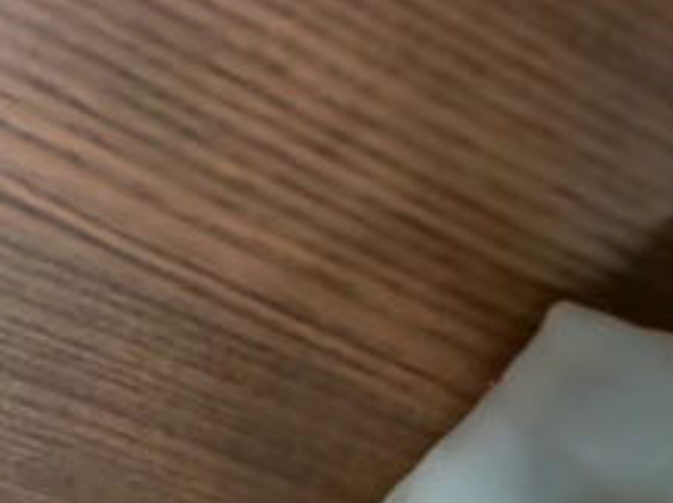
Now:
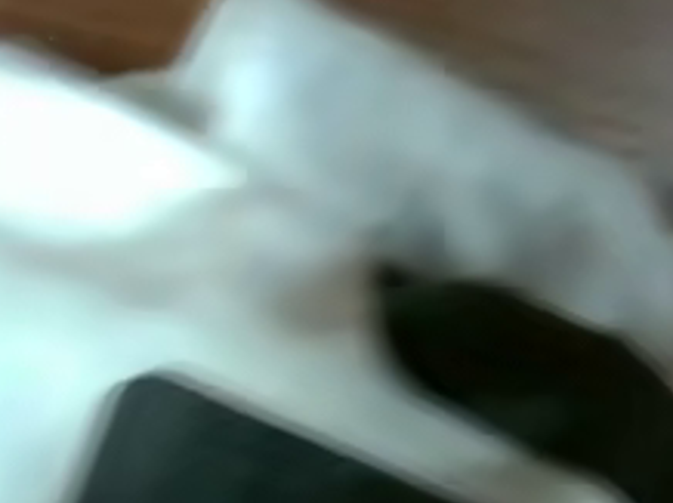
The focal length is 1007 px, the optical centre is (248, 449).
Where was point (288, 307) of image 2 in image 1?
out of view
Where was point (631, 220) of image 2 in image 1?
out of view
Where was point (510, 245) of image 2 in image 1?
out of view
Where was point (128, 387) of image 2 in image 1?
out of view
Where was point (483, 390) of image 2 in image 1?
out of view
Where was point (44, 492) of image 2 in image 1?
out of view
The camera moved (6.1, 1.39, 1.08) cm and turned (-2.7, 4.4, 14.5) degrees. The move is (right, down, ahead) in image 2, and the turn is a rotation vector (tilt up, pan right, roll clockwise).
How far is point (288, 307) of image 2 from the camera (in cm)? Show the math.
Same point in image 1: out of view, so can't triangulate
Depth by eye ≈ 10.2 cm
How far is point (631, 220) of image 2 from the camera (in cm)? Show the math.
Same point in image 1: out of view, so can't triangulate
Depth by eye ≈ 12.5 cm
